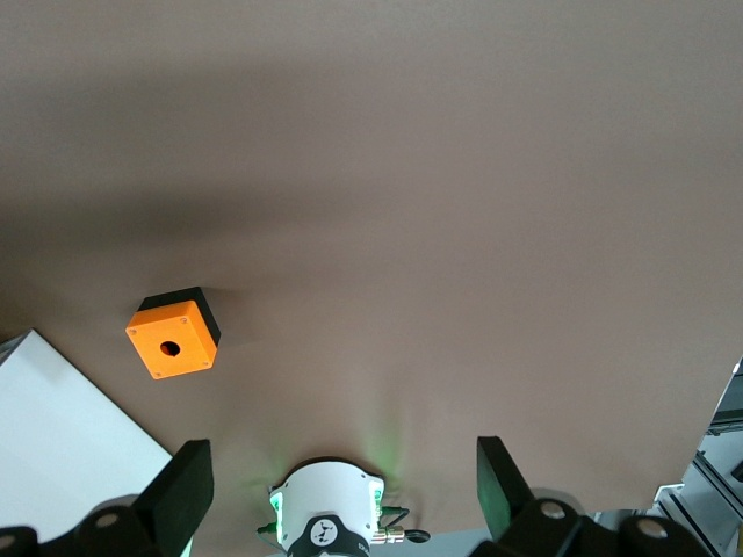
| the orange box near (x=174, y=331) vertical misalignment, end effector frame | Down 4 cm. |
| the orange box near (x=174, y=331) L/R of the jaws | Left. |
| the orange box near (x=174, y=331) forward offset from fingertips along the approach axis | 33 cm. |
